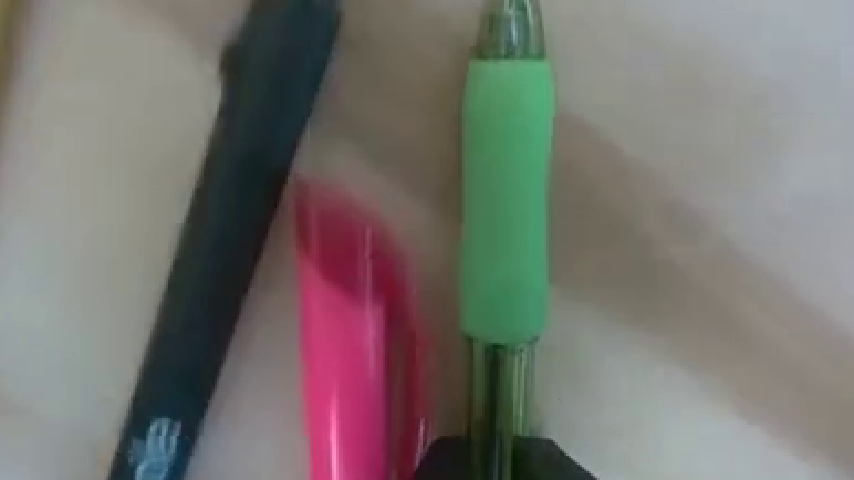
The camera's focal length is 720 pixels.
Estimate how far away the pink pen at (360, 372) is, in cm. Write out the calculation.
Real span ≈ 1.7 cm
Edges: (304, 376), (426, 368)
Span in pixels = sqrt((426 - 304)^2 + (376 - 368)^2) = 122 px
Distance = focal length * real span / span in pixels = 720 * 1.7 / 122 = 10.0 cm
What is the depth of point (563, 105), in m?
0.095
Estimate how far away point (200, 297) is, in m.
0.096
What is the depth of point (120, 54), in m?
0.087
